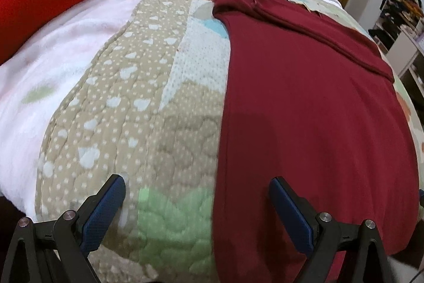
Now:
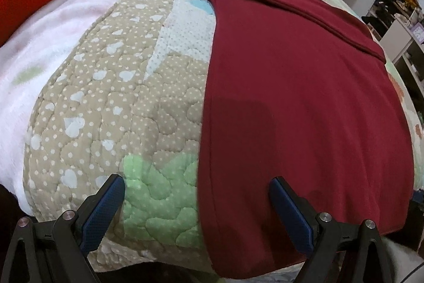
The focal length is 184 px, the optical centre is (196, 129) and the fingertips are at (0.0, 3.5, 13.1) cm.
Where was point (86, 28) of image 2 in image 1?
[99, 48]
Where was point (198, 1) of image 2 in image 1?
[212, 23]
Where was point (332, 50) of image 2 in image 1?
[342, 73]
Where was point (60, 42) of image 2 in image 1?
[71, 60]
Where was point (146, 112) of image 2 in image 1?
[162, 145]
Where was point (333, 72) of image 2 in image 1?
[343, 97]
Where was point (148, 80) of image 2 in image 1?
[163, 111]
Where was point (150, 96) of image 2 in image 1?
[166, 128]
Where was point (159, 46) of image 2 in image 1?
[174, 73]
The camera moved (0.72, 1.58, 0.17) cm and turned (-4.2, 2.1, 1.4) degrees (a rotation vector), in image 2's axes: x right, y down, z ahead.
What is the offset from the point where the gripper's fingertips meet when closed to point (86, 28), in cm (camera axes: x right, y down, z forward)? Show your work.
Match in image 1: (99, 48)
Lens distortion: too large to triangulate
Estimated depth ≈ 19.0 cm
Right of the camera ≈ -15.0 cm
Down from the camera ≈ -13.8 cm
From the fingertips = (right, down, depth) - fingertips = (-15.0, -13.8, 19.0) - (0.0, 3.5, 13.1) = (-15.0, -17.3, 5.9) cm
Would the fingertips close on that exact spot? no
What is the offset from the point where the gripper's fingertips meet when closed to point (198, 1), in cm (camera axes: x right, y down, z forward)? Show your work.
Match in image 1: (212, 23)
Lens distortion: too large to triangulate
Estimated depth ≈ 22.8 cm
Right of the camera ≈ 0.4 cm
Down from the camera ≈ -19.2 cm
From the fingertips = (right, down, depth) - fingertips = (0.4, -19.2, 22.8) - (0.0, 3.5, 13.1) = (0.4, -22.7, 9.7) cm
Would the fingertips close on that exact spot? no
